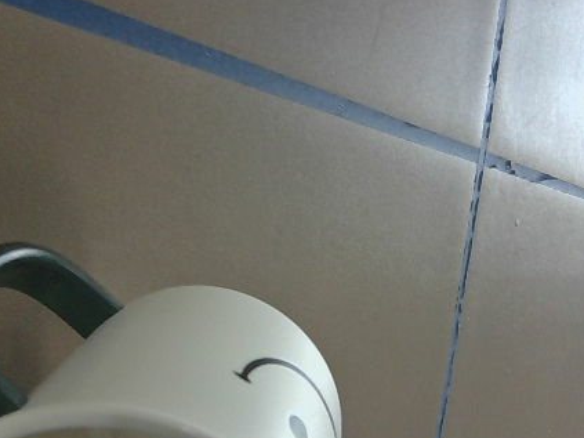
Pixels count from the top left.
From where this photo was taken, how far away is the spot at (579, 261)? roughly 0.635 m
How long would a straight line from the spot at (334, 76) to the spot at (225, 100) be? roughly 0.074 m
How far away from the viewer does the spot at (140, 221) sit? roughly 0.243 m
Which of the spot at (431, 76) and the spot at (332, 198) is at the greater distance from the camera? the spot at (431, 76)
